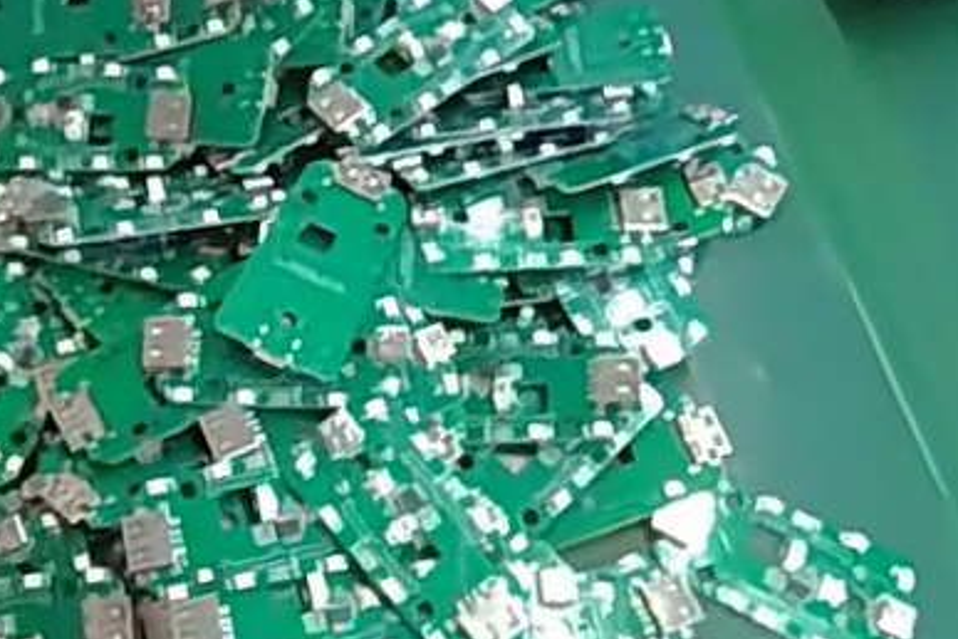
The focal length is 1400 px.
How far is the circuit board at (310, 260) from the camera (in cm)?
34.9
